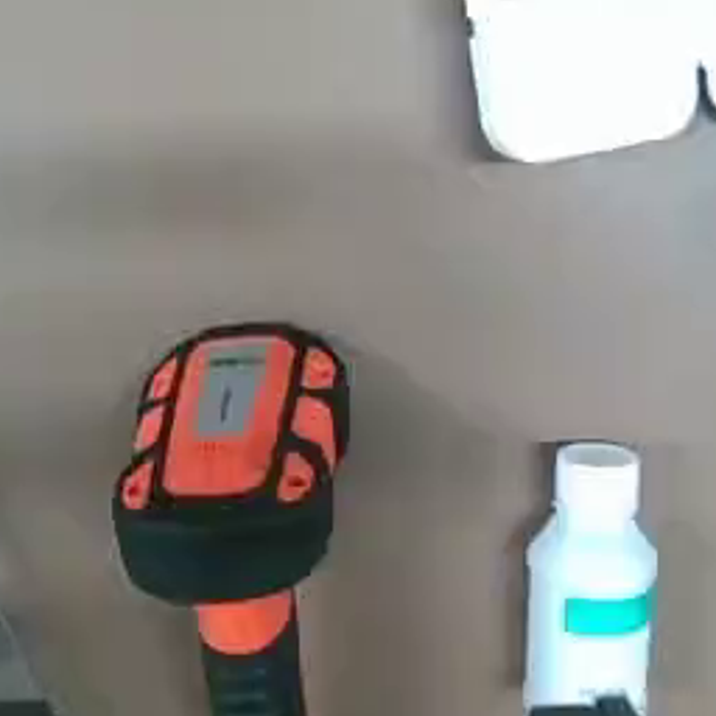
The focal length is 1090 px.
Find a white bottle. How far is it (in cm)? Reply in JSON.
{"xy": [594, 563], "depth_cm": 37.4}
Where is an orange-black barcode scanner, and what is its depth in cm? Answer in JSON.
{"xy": [222, 499], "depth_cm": 31.8}
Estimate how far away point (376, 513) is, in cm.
41.6
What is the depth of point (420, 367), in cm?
40.0
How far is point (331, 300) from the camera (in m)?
0.396
